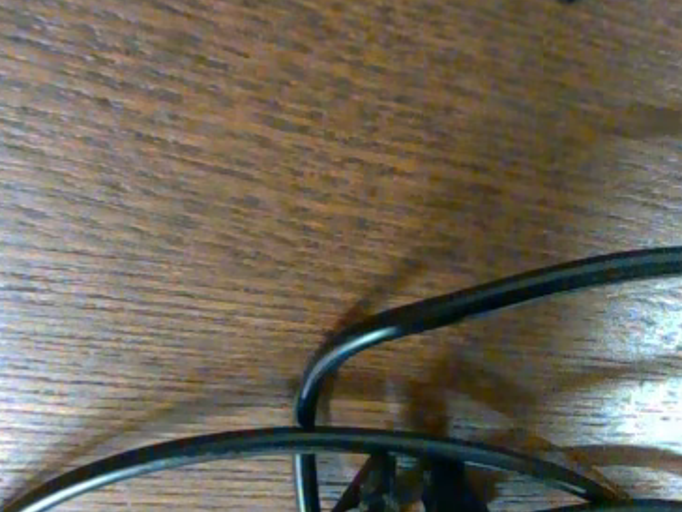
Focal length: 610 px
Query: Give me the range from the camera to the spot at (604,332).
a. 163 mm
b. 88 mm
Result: b.
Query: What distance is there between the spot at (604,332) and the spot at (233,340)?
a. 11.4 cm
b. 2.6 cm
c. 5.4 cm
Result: c.
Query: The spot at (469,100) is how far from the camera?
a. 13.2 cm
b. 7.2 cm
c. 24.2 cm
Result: b.
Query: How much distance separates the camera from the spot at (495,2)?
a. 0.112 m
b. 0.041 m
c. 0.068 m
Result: c.
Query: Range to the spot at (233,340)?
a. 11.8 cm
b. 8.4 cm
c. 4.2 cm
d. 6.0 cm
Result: b.
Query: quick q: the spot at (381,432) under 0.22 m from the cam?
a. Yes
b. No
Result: a.
